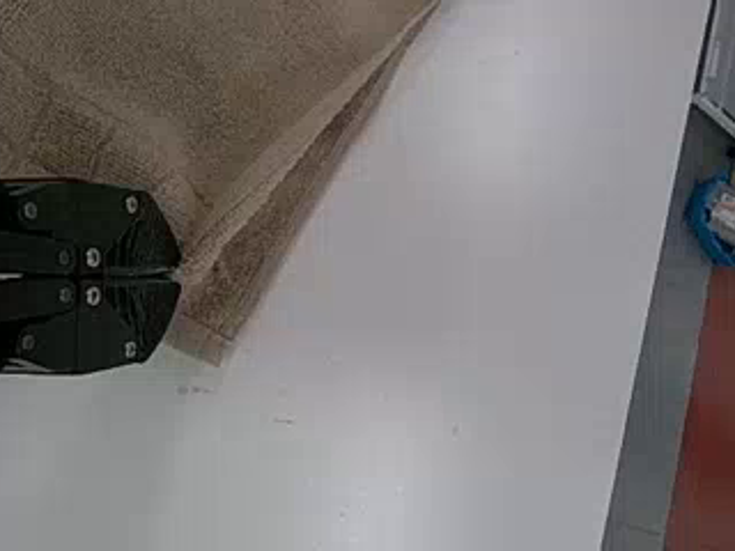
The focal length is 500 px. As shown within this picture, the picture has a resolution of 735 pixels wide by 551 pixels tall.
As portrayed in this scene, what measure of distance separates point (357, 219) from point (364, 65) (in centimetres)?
8.5

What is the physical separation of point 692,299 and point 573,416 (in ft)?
5.960

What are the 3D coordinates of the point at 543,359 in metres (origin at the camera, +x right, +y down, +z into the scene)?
(0.120, 0.058, 0.347)

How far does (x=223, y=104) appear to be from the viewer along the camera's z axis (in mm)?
236

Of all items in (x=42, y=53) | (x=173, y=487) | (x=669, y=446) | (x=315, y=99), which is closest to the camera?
(x=42, y=53)

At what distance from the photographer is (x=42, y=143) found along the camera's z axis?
0.196m

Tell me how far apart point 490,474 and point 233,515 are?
0.541 ft

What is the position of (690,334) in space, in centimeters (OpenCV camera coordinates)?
(116.4, 21.2, 183.9)

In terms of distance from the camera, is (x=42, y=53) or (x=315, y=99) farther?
(x=315, y=99)

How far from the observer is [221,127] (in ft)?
0.773

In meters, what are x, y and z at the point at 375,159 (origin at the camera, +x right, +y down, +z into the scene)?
(0.004, -0.067, 0.287)

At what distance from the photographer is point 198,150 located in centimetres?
22.9

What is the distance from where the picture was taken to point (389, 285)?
0.948 feet

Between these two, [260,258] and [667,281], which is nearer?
[260,258]

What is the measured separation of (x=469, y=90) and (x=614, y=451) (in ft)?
0.928

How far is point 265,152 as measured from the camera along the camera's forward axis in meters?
0.244

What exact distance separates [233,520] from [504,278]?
0.215 meters

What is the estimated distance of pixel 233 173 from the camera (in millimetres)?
236

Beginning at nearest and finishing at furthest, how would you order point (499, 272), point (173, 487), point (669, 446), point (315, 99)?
1. point (173, 487)
2. point (315, 99)
3. point (499, 272)
4. point (669, 446)

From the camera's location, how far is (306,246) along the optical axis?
26.5 cm

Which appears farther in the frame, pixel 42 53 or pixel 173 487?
pixel 173 487

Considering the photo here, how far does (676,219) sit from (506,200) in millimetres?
1803

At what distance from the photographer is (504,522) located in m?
0.325
